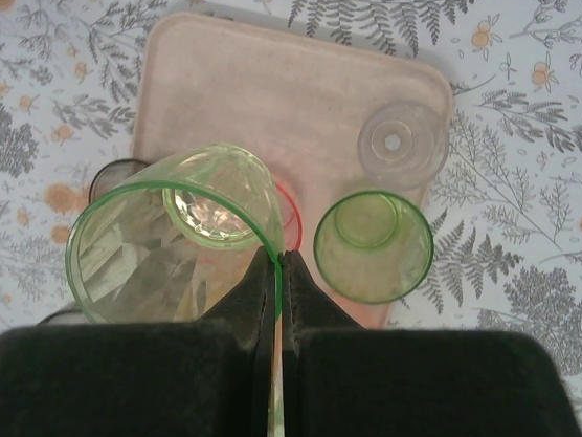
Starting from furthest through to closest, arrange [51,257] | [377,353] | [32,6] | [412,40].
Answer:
[51,257]
[32,6]
[412,40]
[377,353]

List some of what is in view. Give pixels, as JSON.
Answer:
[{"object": "green glass", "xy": [175, 237]}]

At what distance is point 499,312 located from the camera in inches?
15.21

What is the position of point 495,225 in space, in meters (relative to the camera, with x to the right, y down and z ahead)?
(0.182, 0.006, 0.368)

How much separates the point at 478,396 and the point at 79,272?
139mm

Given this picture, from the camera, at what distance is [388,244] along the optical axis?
378 millimetres

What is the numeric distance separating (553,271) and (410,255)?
16.0cm

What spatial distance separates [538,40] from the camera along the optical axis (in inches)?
12.89

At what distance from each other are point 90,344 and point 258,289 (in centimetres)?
6.8

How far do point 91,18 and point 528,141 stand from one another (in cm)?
40.3

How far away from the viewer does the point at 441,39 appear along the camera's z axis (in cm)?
33.6

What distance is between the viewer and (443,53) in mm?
339

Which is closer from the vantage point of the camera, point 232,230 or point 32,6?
point 232,230

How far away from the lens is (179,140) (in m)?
0.381

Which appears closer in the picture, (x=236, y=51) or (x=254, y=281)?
(x=254, y=281)

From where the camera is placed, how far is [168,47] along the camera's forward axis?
362 mm

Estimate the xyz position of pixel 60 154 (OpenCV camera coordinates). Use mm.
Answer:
(-230, -64, 403)

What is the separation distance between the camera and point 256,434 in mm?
69
